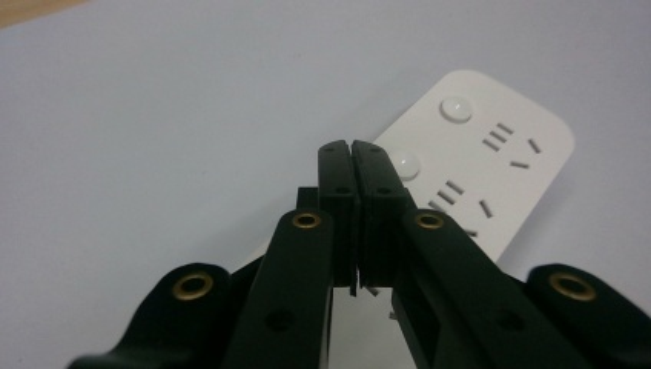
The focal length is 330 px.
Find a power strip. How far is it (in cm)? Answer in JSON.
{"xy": [478, 146], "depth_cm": 14.8}
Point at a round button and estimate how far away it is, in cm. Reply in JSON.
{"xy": [455, 105], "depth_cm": 15.7}
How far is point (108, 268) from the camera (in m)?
0.15
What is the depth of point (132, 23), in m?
0.24
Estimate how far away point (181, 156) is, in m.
0.18
